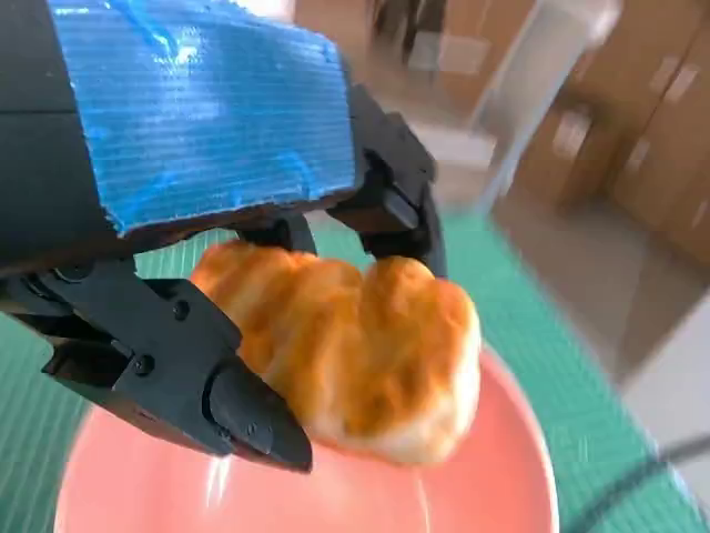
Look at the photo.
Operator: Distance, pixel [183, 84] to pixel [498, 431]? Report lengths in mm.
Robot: Straight line: 209 mm.
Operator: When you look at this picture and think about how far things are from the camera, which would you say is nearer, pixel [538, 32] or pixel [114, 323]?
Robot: The nearer one is pixel [114, 323].
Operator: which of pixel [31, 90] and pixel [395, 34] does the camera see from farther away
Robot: It would be pixel [395, 34].
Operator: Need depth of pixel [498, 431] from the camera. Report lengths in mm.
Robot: About 213 mm.
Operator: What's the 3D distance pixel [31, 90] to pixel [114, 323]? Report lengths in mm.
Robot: That's roughly 36 mm.
